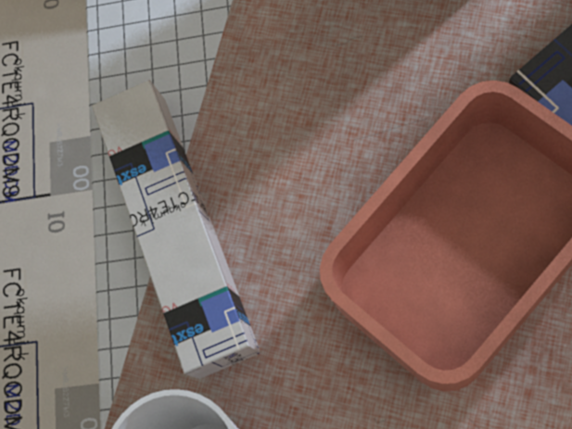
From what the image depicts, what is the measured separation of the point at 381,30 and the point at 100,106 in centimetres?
19.7

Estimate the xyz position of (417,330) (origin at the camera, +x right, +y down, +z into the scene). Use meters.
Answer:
(0.081, 0.072, 0.560)

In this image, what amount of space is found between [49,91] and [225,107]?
3.152 feet

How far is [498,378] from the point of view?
0.547 meters

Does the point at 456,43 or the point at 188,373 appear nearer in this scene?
the point at 188,373

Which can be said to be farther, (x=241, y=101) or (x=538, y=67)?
(x=241, y=101)

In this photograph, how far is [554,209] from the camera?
0.565 metres

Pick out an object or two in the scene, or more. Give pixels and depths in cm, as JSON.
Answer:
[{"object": "bin", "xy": [463, 235], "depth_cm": 57.1}, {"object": "box", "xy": [174, 232], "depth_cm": 57.0}]

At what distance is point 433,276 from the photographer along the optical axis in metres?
0.567

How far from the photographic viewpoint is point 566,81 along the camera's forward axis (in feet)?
1.872

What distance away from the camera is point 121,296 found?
1.980ft

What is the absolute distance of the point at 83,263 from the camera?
1417 millimetres

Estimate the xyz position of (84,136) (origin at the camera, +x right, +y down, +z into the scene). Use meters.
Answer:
(-0.328, -0.127, 1.477)

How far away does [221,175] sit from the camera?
61.4 centimetres

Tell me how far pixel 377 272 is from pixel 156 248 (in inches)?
5.53

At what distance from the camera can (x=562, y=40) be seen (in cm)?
57.8

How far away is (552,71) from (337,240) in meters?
0.179
